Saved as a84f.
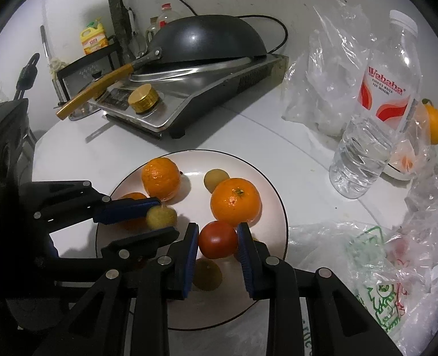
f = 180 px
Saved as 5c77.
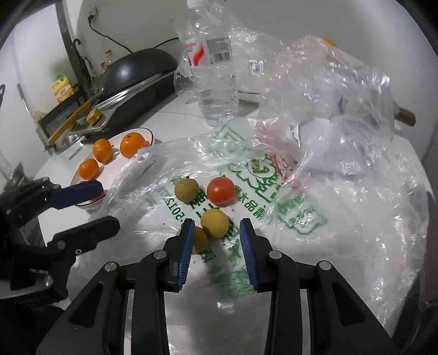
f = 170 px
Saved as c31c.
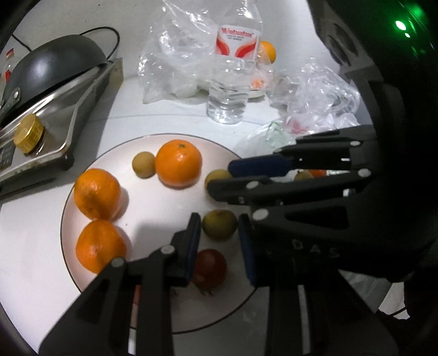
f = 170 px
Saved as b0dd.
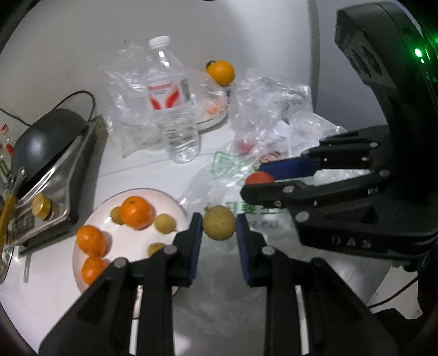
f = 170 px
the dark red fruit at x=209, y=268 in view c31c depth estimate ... 3.7 inches
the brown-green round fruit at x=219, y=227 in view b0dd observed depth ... 4.3 inches
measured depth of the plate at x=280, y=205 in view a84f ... 5.6 inches
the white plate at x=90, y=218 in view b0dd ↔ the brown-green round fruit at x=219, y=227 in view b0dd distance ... 8.2 inches
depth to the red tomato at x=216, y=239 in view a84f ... 4.3 inches
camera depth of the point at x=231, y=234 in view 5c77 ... 5.7 inches
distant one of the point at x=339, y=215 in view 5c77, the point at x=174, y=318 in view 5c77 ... the point at x=339, y=215 in view 5c77
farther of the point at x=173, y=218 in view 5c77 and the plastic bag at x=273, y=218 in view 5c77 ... the point at x=173, y=218 in view 5c77
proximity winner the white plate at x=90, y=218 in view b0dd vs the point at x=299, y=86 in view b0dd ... the white plate at x=90, y=218 in view b0dd
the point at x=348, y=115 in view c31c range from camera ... 8.4 inches
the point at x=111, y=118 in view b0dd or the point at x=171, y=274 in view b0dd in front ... the point at x=171, y=274 in view b0dd
